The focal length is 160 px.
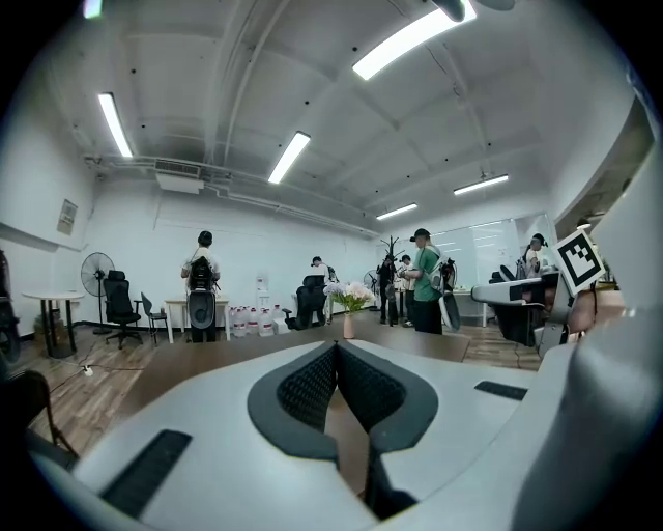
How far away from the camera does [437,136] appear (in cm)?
224.3

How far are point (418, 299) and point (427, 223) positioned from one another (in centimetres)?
370.6

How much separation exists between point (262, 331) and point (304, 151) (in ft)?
11.811

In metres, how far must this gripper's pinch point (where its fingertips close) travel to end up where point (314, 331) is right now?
0.848

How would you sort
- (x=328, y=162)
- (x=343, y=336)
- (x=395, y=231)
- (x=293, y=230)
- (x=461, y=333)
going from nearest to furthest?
(x=343, y=336) → (x=461, y=333) → (x=328, y=162) → (x=293, y=230) → (x=395, y=231)

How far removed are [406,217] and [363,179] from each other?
203.5 centimetres

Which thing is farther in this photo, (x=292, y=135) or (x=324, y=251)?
(x=324, y=251)

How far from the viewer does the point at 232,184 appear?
2.838 meters

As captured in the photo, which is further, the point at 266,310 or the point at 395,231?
the point at 395,231

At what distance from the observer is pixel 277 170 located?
2168mm

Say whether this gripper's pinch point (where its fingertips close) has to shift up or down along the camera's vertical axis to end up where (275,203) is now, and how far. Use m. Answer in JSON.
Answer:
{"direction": "up", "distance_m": 1.336}

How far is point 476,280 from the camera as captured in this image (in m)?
3.182

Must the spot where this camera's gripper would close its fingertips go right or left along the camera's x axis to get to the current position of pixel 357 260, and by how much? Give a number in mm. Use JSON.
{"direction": "right", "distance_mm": 826}

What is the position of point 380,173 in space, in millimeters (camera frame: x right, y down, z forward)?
(1217, -2311, 3587)

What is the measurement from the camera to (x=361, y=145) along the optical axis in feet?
8.897

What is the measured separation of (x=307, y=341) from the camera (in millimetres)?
719

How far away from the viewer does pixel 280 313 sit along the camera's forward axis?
3213 mm

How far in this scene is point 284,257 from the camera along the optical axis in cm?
362.8

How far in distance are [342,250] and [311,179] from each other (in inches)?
87.93

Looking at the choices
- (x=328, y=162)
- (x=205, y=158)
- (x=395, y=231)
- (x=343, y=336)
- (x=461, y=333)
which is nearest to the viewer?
(x=343, y=336)

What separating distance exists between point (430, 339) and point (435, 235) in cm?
445.7

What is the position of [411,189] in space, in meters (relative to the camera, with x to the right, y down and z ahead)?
(2.174, -2.071, 3.824)

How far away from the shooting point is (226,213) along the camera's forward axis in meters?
2.908

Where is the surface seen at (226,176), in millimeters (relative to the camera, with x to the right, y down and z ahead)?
(-1813, -1487, 2161)

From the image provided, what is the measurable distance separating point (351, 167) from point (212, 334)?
13.349ft

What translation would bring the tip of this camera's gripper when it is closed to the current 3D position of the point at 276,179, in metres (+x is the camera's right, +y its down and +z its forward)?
(-0.981, -1.497, 2.299)

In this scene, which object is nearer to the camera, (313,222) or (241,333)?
(241,333)
